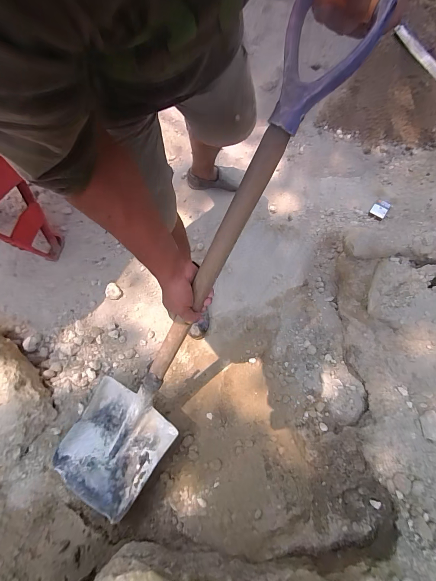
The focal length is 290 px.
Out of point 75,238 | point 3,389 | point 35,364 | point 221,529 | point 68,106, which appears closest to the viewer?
point 68,106

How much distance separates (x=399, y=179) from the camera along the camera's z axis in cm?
114.7

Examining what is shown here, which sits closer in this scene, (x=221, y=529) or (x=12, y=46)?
(x=12, y=46)

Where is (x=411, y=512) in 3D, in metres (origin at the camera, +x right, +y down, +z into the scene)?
(0.411, 0.468, 0.602)

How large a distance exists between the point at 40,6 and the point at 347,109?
1.381 m

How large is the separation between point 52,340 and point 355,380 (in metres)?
0.959

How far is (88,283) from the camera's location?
1075 mm

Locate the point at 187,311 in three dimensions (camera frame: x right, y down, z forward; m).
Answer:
(-0.052, 0.036, 0.522)

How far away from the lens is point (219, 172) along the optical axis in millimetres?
1120

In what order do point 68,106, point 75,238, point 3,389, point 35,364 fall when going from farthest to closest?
point 75,238 → point 35,364 → point 3,389 → point 68,106

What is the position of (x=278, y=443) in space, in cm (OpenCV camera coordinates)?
(17.3, 42.6, 81.9)

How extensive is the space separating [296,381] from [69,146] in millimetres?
844

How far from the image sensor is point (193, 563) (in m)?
0.582

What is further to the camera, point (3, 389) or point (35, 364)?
point (35, 364)

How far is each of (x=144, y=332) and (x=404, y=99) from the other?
142.2cm

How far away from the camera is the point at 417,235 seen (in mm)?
725

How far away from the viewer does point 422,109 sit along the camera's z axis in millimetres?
1146

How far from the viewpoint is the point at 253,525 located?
27.72 inches

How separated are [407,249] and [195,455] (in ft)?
2.625

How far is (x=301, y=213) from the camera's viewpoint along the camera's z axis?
114.0 centimetres

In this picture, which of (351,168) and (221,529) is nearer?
(221,529)

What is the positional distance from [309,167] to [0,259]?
4.081 ft

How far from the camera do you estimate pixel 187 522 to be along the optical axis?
744 millimetres
